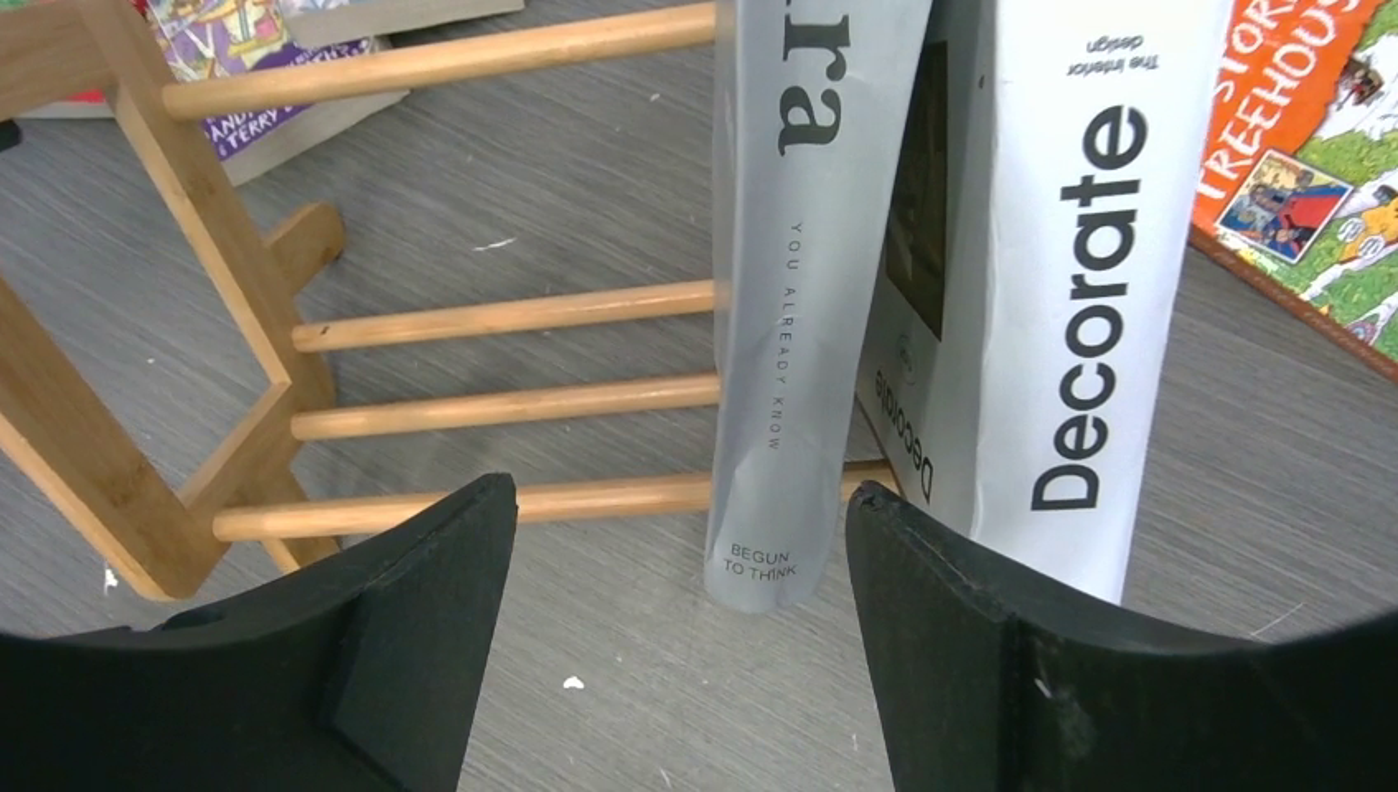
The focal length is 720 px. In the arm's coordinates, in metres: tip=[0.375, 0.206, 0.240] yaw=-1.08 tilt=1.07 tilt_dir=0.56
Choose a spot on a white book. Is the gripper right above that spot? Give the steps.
White book: at (1026, 284)
Spot straight below the gripper: (702, 505)
Gap right in the picture ~ 0.073 m
Gap up in the picture ~ 0.041 m
Picture right, in the arm's axes = (cos(yaw), sin(yaw)) = (cos(-1.08), sin(-1.08)) = (0.471, -0.882)
Picture up, in the arm's axes = (-sin(yaw), cos(yaw)) = (0.882, 0.471)
Move = gap right * picture right + gap up * picture up = 0.073 * (0.471, -0.882) + 0.041 * (0.882, 0.471) = (0.071, -0.045) m
New position = tip + move = (0.375, 0.206) + (0.071, -0.045) = (0.446, 0.161) m
Distance to move = sqrt(0.071**2 + (-0.045)**2) = 0.084 m
Lined up (within 0.02 m)? 0.084 >= 0.02, so no
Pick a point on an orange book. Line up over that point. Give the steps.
Orange book: at (1298, 169)
Spot straight below the gripper: (702, 505)
Gap right in the picture ~ 0.259 m
Gap up in the picture ~ 0.153 m
Picture right, in the arm's axes = (cos(yaw), sin(yaw)) = (cos(-1.08), sin(-1.08)) = (0.471, -0.882)
Picture up, in the arm's axes = (-sin(yaw), cos(yaw)) = (0.882, 0.471)
Move = gap right * picture right + gap up * picture up = 0.259 * (0.471, -0.882) + 0.153 * (0.882, 0.471) = (0.257, -0.156) m
New position = tip + move = (0.375, 0.206) + (0.257, -0.156) = (0.632, 0.050) m
Distance to move = sqrt(0.257**2 + (-0.156)**2) = 0.301 m
Already lined up (within 0.02 m)? 0.301 >= 0.02, so no
